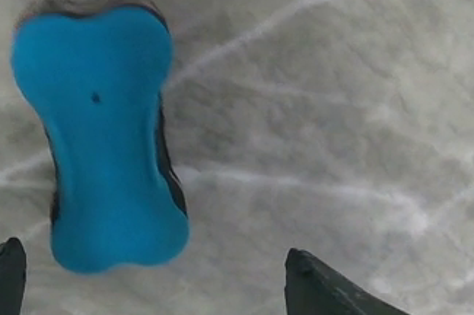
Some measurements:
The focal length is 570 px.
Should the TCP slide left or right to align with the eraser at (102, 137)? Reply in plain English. left
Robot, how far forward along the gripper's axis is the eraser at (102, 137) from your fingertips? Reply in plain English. 1.7 centimetres ahead.
